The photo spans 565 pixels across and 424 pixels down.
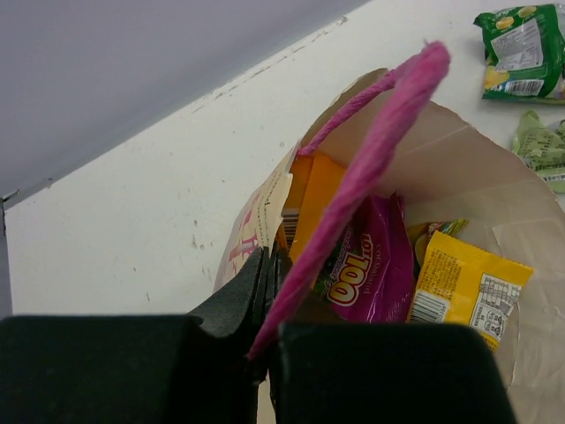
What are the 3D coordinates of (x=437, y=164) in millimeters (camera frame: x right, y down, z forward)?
(99, -33, 227)

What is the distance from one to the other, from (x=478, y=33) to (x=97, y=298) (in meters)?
0.650

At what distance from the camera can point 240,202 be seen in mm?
475

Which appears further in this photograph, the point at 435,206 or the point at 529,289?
the point at 435,206

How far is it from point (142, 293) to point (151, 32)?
370 mm

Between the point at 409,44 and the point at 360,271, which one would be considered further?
the point at 409,44

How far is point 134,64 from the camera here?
518 mm

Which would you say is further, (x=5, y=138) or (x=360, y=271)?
(x=5, y=138)

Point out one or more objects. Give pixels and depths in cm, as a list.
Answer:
- yellow packet [468,286]: 22.9 cm
- purple packet [366,275]: 28.8 cm
- orange packet [318,203]: 25.4 cm

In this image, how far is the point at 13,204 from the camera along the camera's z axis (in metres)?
0.598

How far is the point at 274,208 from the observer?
14.8cm

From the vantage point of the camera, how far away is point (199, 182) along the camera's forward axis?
0.505m

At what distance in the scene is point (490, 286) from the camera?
0.225 metres

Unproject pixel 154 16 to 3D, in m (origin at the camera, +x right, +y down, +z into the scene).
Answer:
(-0.187, -0.276, 0.474)

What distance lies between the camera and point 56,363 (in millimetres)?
30

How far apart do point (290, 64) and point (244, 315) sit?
52.9 cm

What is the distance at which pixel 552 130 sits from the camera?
0.367 meters

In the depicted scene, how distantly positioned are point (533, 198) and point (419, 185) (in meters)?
0.076
